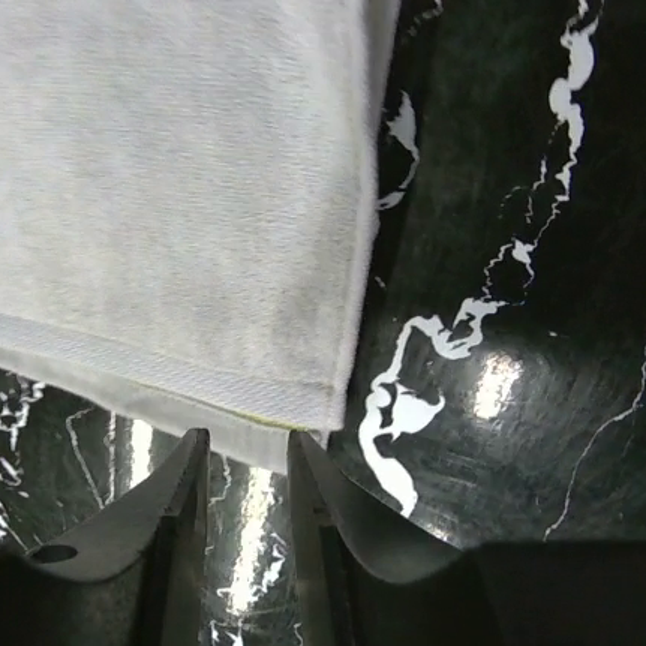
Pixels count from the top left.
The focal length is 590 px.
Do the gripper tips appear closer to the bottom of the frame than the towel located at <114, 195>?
Yes
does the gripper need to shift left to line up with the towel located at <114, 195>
Yes
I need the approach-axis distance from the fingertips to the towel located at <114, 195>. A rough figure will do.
9 cm
